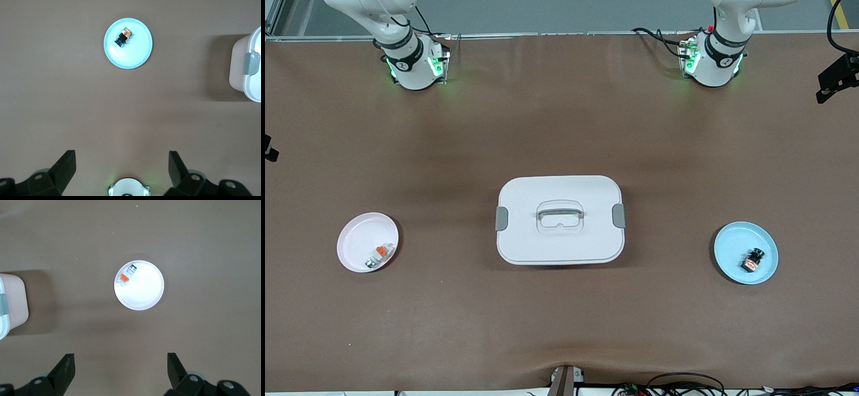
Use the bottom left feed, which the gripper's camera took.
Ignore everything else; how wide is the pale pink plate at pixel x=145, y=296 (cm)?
18.7 cm
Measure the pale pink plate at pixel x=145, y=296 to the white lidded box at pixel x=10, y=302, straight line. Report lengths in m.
0.457 m
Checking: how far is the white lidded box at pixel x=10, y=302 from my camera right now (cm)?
51.4 cm
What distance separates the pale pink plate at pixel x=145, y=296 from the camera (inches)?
23.6 in
